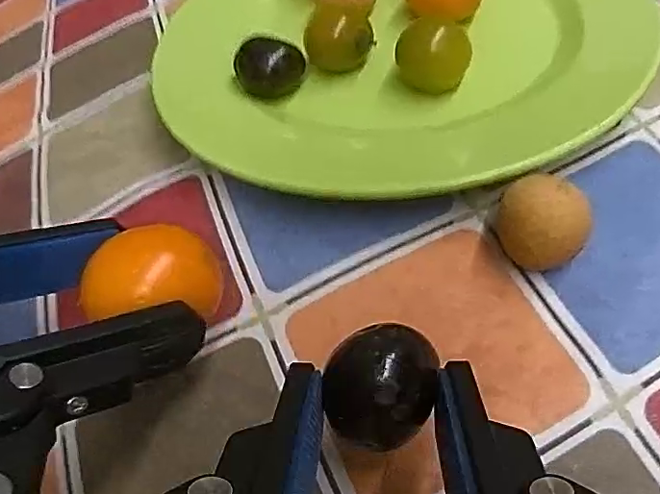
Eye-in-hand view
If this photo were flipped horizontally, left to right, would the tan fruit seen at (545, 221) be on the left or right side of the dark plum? left
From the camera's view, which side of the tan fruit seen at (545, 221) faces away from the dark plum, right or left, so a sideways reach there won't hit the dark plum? right
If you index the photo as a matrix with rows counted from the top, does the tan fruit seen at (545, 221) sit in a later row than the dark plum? no
